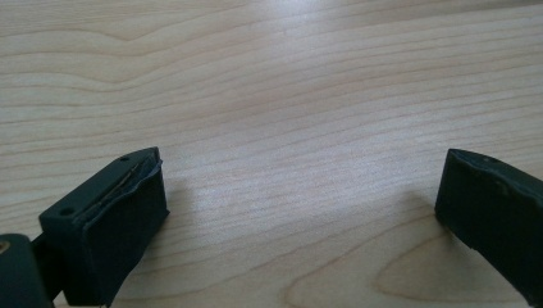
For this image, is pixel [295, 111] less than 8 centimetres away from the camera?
No
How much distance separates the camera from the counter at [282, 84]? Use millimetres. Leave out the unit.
119
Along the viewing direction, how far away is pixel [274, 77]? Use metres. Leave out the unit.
0.120
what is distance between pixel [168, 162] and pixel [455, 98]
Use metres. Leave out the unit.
0.119
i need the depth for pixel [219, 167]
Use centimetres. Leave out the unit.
10.4
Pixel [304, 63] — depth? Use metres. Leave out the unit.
0.123
